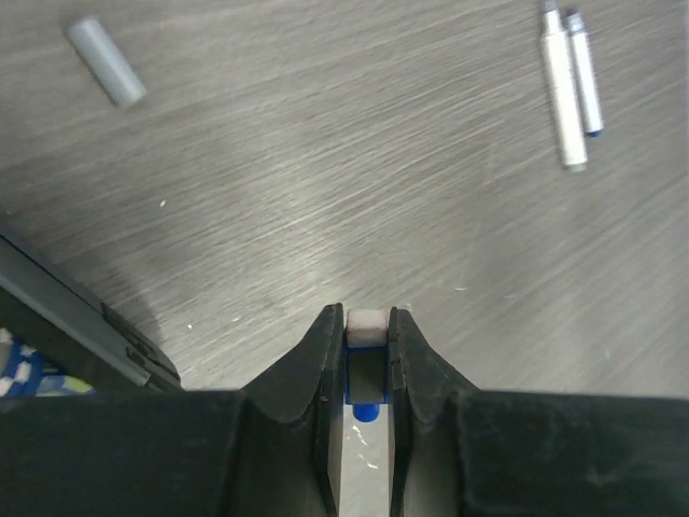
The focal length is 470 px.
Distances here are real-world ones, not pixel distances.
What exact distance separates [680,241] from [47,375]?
495 mm

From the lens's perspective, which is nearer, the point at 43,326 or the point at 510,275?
the point at 43,326

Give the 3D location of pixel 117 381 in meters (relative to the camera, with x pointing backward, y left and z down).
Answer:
(-0.161, 0.076, 0.042)

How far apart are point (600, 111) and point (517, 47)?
0.315 ft

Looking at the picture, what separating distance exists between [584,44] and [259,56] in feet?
0.727

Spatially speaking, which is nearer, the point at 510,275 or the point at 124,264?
the point at 124,264

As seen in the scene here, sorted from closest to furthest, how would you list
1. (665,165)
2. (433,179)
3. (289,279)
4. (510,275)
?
(289,279) → (433,179) → (510,275) → (665,165)

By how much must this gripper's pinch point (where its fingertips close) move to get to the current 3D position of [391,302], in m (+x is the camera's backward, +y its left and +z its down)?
(-0.123, -0.022, 0.007)

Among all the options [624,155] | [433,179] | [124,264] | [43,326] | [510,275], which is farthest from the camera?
[624,155]

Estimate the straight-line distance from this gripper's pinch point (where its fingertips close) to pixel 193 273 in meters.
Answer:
0.101

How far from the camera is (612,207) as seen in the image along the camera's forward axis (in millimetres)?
357

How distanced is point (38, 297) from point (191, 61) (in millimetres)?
111

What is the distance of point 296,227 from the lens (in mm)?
235

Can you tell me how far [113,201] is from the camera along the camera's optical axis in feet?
0.640

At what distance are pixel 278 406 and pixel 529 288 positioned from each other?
29.5cm

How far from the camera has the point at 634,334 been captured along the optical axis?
0.412 meters

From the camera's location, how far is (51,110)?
17.9cm

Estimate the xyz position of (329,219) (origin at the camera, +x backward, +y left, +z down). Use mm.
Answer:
(-243, 7, -20)

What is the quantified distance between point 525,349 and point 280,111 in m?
0.247

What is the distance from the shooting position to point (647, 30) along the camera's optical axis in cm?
33.5

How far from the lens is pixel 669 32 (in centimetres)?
34.8

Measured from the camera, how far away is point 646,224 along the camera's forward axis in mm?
386

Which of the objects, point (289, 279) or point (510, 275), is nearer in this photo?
point (289, 279)

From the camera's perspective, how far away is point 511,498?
1.15 inches

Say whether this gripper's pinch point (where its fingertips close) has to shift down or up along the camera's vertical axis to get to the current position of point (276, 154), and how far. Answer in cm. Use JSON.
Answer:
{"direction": "up", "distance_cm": 6.8}

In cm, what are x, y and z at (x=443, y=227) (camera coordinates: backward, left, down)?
(-27.9, -6.0, -1.9)

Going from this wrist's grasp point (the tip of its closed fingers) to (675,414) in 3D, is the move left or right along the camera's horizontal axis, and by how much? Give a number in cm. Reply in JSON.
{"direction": "right", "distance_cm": 1.8}
